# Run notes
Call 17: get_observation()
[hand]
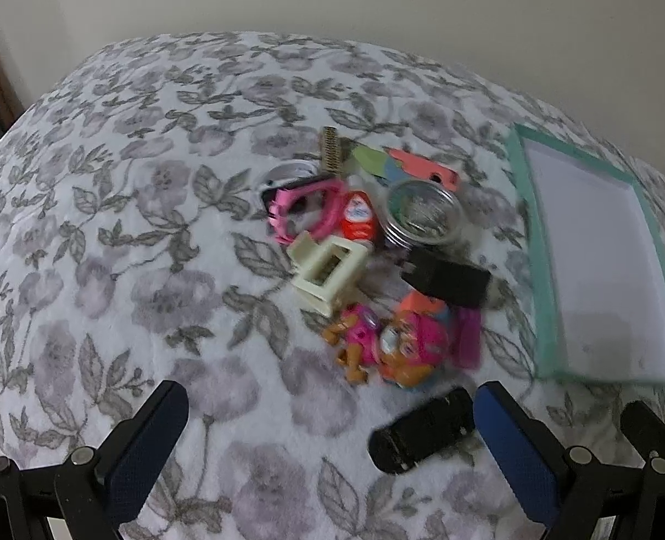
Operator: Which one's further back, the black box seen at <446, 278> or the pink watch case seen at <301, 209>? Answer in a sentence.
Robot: The pink watch case is further away.
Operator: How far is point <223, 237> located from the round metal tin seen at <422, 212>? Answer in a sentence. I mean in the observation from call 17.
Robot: It's about 0.164 meters.
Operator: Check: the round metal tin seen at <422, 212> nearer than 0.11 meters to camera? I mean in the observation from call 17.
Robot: no
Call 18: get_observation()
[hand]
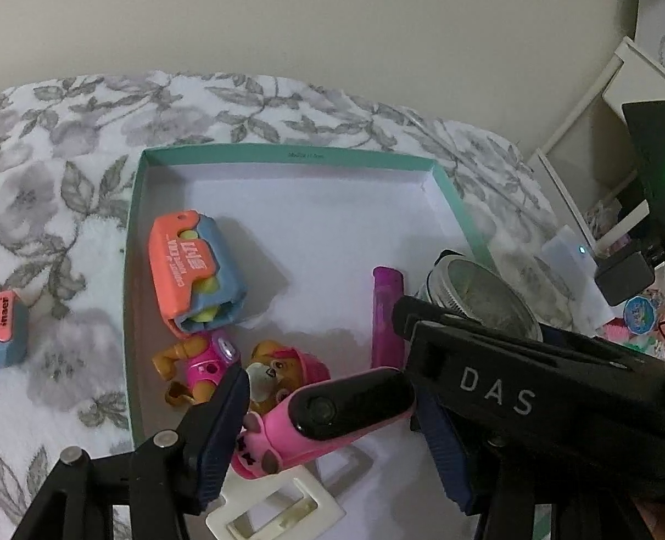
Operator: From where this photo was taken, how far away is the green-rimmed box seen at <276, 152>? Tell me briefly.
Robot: 0.222 meters, roughly.
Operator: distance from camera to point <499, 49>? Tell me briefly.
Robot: 0.329 meters.
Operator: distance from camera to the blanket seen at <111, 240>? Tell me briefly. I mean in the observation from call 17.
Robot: About 0.266 meters from the camera.
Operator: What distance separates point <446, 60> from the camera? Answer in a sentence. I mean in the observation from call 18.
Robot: That's 0.346 meters.
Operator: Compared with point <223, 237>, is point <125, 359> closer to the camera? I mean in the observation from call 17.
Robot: yes
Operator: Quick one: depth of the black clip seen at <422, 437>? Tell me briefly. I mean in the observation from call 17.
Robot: Roughly 0.183 meters.
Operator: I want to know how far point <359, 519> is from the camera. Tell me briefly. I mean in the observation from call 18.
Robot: About 0.138 meters.
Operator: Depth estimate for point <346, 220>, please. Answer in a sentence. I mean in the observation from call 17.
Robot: Point <346, 220> sits about 0.269 meters away.
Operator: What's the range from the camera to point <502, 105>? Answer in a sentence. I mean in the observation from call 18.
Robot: Point <502, 105> sits about 0.405 meters away.
